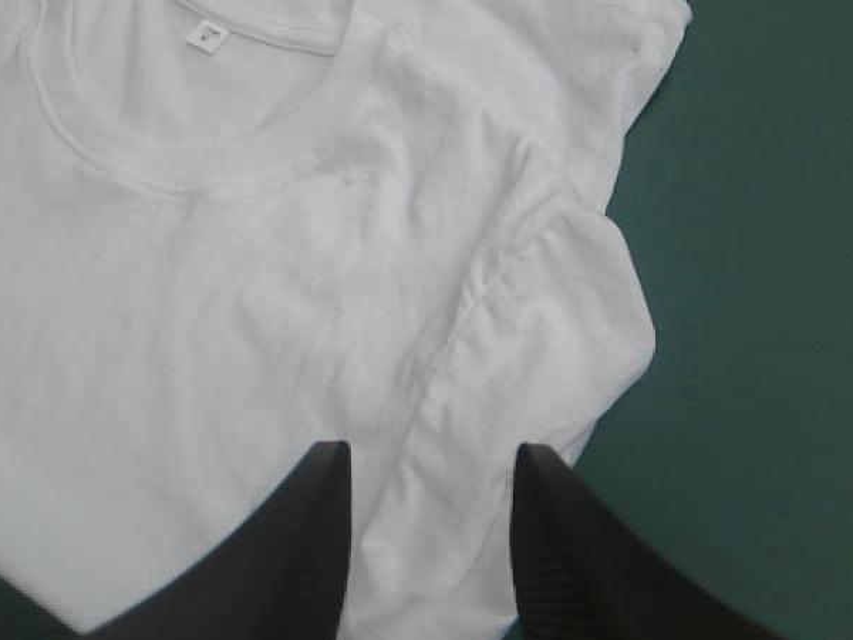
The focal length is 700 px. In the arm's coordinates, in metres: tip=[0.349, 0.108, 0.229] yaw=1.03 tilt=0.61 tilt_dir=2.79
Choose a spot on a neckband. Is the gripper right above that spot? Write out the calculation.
Neckband: pixel (185, 177)
Spot straight below the gripper: (472, 486)
Error right in the picture ≈ -0.127 m
Error up in the picture ≈ 0.129 m
Picture right, in the arm's axes = (cos(yaw), sin(yaw)) = (cos(1.03), sin(1.03)) = (0.515, 0.857)
Picture up, in the arm's axes = (-sin(yaw), cos(yaw)) = (-0.857, 0.515)
Move = error right * picture right + error up * picture up = -0.127 * (0.515, 0.857) + 0.129 * (-0.857, 0.515) = (-0.176, -0.042) m
New position = tip + move = (0.349, 0.108) + (-0.176, -0.042) = (0.173, 0.066) m
Length of the move = sqrt((-0.176)^2 + (-0.042)^2) = 0.181 m
Lined up (within 0.02 m)? 0.181 >= 0.02, so no
